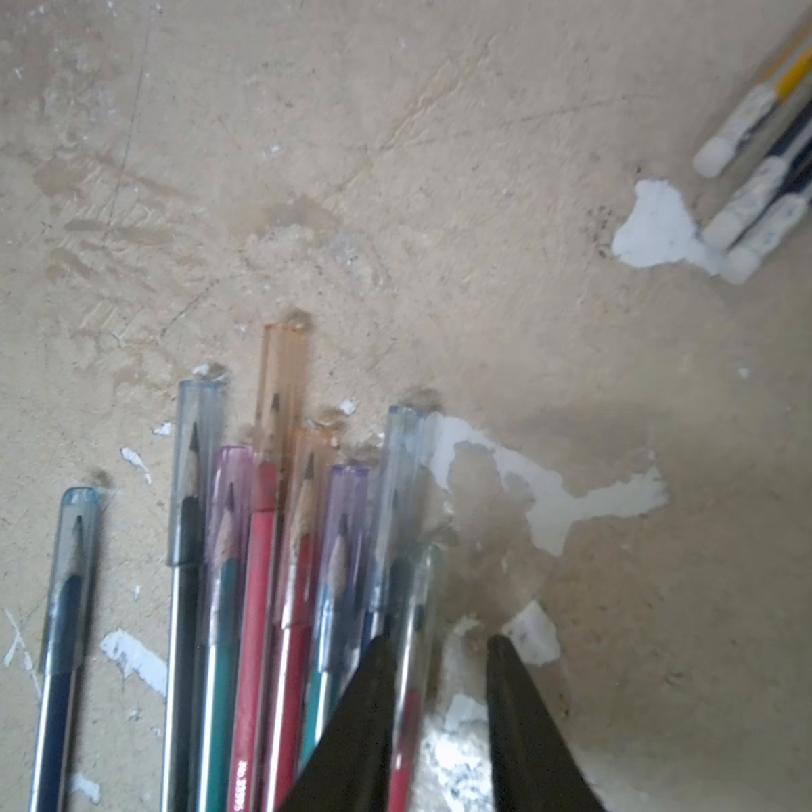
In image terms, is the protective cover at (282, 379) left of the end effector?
yes
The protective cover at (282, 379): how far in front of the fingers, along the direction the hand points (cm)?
4.9 cm
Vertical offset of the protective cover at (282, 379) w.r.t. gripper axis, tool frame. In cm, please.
up: 3.9 cm
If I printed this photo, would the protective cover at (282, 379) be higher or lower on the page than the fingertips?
higher
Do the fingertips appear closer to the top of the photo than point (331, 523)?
no
